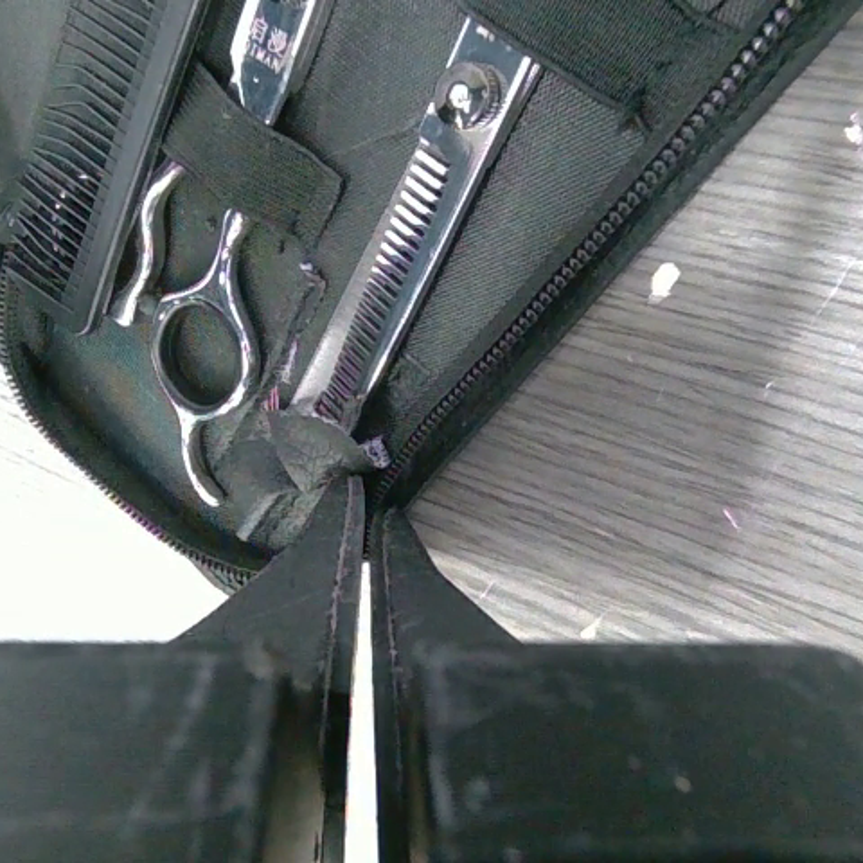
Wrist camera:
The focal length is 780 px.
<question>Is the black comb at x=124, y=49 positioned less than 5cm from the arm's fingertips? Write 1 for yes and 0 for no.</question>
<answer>0</answer>
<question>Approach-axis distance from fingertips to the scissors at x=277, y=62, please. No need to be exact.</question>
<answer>Roughly 4cm.</answer>
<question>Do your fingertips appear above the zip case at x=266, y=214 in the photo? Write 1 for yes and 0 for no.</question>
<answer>0.</answer>
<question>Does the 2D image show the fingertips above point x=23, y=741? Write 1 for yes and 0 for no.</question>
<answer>1.</answer>
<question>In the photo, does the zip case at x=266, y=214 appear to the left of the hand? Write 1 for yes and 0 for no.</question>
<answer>1</answer>
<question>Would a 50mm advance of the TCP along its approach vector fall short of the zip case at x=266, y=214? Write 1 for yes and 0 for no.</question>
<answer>0</answer>
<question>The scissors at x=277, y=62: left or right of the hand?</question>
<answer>Left, that's it.</answer>
